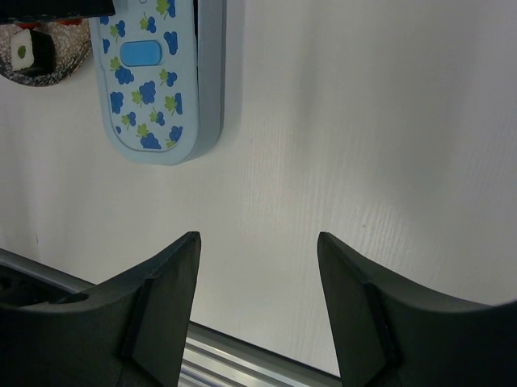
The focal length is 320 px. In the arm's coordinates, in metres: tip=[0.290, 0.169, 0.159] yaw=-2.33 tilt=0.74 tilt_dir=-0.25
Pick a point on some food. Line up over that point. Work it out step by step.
Food: pixel (33, 52)
Spot straight below the gripper: (326, 182)
Offset right in the image ≈ -0.309 m
Offset up in the image ≈ 0.127 m
Image right, in the arm's axes = (cos(yaw), sin(yaw)) = (cos(-2.33), sin(-2.33)) = (-0.688, -0.725)
Image up, in the arm's axes = (-sin(yaw), cos(yaw)) = (0.725, -0.688)
Move = offset right * image right + offset up * image up = -0.309 * (-0.688, -0.725) + 0.127 * (0.725, -0.688) = (0.305, 0.137) m
Goal = tip + move = (0.290, 0.169) + (0.305, 0.137) = (0.595, 0.306) m
Length of the move = sqrt(0.305^2 + 0.137^2) = 0.334 m
Lined up to begin with (within 0.02 m)? 0.334 >= 0.02, so no
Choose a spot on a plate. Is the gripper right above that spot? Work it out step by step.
Plate: pixel (73, 43)
Spot straight below the gripper: (326, 182)
Offset right in the image ≈ -0.278 m
Offset up in the image ≈ 0.136 m
Image right, in the arm's axes = (cos(yaw), sin(yaw)) = (cos(-2.33), sin(-2.33)) = (-0.688, -0.725)
Image up, in the arm's axes = (-sin(yaw), cos(yaw)) = (0.725, -0.688)
Move = offset right * image right + offset up * image up = -0.278 * (-0.688, -0.725) + 0.136 * (0.725, -0.688) = (0.290, 0.108) m
Goal = tip + move = (0.290, 0.169) + (0.290, 0.108) = (0.580, 0.277) m
Length of the move = sqrt(0.290^2 + 0.108^2) = 0.309 m
Lined up (within 0.02 m)? 0.309 >= 0.02, so no
